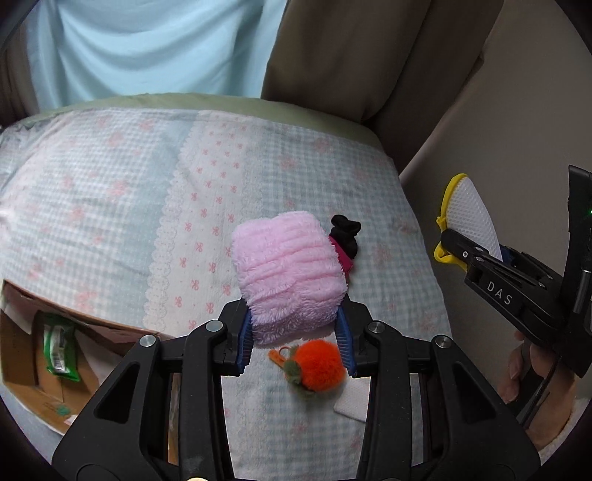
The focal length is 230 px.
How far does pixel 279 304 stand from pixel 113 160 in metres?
0.502

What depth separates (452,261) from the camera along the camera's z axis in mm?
157

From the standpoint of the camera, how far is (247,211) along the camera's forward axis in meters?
0.389

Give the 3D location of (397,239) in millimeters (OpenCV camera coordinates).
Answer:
(212, 28, 445)

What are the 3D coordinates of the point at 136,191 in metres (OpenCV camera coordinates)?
(-0.299, -0.065, 0.345)

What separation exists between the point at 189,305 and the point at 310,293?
0.257 meters

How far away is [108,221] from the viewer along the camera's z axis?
30.0 cm

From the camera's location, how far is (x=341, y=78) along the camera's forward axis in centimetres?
54.1

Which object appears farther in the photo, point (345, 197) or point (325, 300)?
point (345, 197)

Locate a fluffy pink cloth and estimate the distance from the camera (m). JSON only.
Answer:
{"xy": [289, 273], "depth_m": 0.103}

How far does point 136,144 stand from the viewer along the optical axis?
39.5cm

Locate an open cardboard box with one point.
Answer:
[44, 351]

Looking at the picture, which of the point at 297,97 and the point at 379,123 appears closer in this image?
the point at 297,97

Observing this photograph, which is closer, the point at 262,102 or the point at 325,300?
the point at 325,300

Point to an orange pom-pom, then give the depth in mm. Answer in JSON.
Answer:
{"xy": [318, 364], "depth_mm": 237}

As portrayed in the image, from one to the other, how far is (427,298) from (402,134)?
0.546 meters

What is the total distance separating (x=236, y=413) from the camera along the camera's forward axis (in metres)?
0.220

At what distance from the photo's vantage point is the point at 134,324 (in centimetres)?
24.4

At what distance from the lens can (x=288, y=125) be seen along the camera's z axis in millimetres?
542

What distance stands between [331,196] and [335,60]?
0.392m
